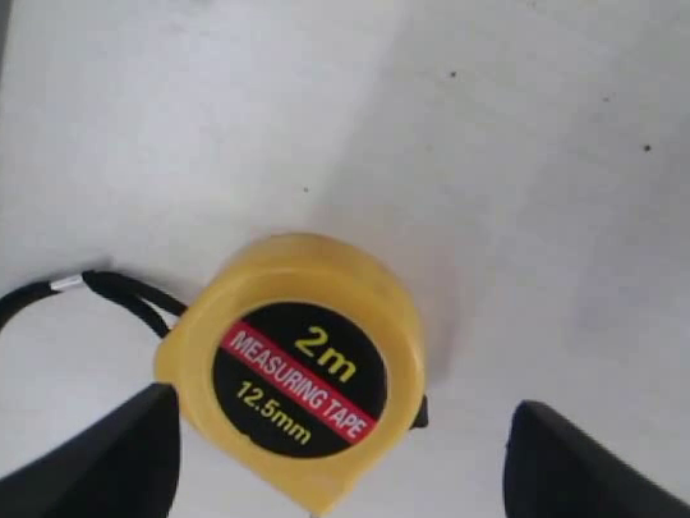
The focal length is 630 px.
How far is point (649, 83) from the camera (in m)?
0.131
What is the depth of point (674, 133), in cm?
13.4
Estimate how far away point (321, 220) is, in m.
0.149
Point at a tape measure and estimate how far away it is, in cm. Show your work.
Location: (294, 361)
Opposite edges: (213, 280), (396, 441)
Apparent size = sqrt((396 - 213)^2 + (441 - 280)^2) = 244 px
Real size ≈ 5.7 cm
Depth = focal length * real size / apparent size = 630 * 5.7 / 244 = 14.7 cm
